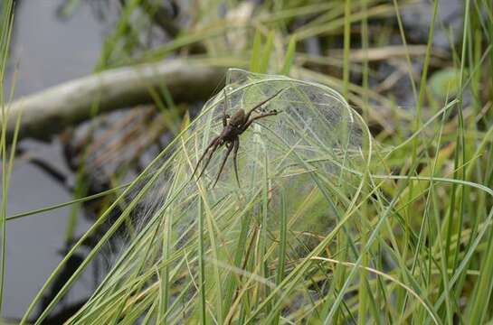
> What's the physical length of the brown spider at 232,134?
6.0 cm
